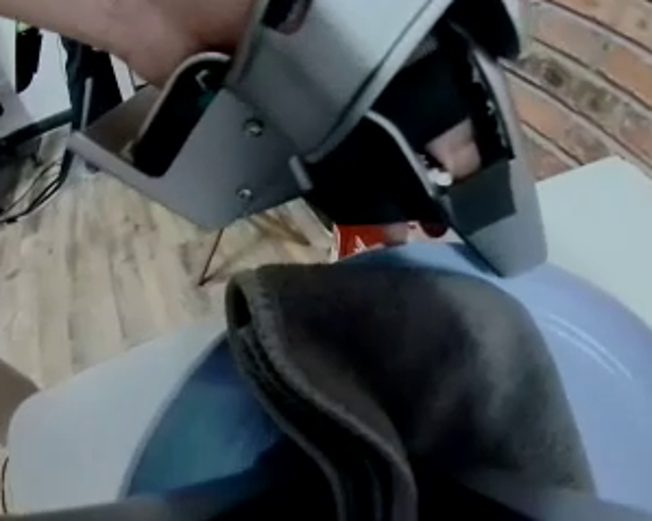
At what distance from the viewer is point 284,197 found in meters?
0.109

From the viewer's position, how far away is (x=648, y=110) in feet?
0.901

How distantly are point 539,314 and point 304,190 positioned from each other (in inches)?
5.11

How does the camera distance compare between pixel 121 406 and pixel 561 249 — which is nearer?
pixel 121 406

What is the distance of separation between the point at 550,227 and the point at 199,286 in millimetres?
1021

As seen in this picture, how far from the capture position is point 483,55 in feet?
0.217

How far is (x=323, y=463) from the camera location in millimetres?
82

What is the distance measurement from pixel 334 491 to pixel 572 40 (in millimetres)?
545

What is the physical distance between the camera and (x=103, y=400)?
0.129 m

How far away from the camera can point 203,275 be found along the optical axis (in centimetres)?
106.3

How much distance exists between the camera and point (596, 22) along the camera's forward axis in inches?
11.44

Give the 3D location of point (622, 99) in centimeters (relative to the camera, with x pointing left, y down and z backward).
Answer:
(-36.2, -21.4, -30.0)

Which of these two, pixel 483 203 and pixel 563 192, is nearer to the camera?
pixel 483 203

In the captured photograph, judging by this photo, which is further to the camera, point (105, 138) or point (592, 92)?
point (592, 92)

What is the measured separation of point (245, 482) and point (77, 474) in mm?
98

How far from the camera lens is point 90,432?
119 millimetres

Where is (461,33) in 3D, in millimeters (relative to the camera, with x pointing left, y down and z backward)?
(-30, -53, -65)

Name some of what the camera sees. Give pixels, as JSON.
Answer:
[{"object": "dark cloth", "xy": [411, 358]}]
